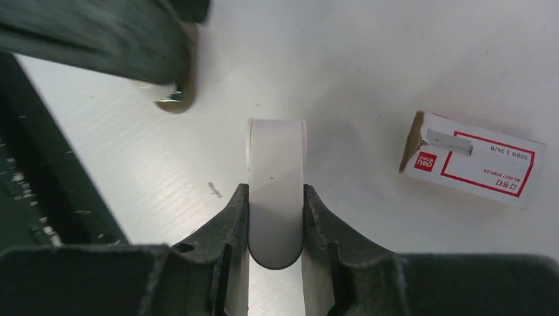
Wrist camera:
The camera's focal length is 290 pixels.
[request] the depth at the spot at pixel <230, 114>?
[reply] 191 millimeters
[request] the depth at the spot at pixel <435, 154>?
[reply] 160 millimeters
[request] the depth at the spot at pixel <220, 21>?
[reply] 197 millimeters
